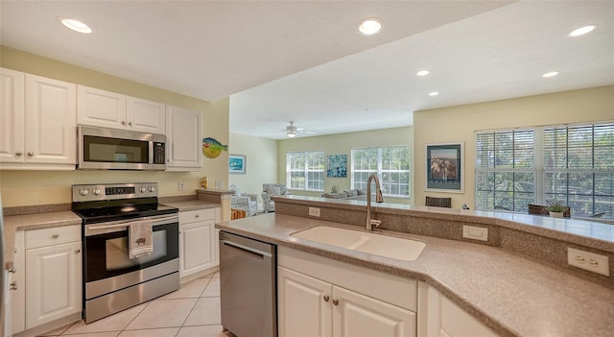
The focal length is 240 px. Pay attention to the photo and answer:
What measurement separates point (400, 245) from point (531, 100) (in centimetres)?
429

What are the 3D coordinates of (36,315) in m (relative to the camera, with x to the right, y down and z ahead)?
(-2.10, 1.14, 1.87)

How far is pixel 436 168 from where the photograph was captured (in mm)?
4820

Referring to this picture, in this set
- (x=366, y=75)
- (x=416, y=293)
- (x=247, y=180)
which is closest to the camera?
(x=416, y=293)

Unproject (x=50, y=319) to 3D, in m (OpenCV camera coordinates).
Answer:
(-2.07, 1.22, 1.94)

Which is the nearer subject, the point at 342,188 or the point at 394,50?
the point at 394,50

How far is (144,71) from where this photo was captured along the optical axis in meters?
2.53

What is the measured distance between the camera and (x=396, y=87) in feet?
11.6

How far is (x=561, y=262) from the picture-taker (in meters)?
1.04

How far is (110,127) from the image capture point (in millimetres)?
2482

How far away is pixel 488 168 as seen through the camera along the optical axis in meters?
4.39

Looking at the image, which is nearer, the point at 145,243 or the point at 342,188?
the point at 145,243

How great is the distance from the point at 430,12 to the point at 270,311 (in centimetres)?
219

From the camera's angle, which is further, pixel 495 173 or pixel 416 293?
pixel 495 173

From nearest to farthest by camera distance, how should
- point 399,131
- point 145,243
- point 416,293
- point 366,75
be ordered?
point 416,293, point 145,243, point 366,75, point 399,131

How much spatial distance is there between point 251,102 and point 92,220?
289 cm

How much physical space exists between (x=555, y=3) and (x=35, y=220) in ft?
14.3

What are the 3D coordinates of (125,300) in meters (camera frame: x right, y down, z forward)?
(-1.71, 1.25, 2.27)

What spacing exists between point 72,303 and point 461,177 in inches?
222

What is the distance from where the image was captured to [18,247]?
1.76m

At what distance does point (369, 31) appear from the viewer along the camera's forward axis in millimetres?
1761

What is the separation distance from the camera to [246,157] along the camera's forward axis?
26.9 ft

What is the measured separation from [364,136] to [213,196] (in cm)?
540
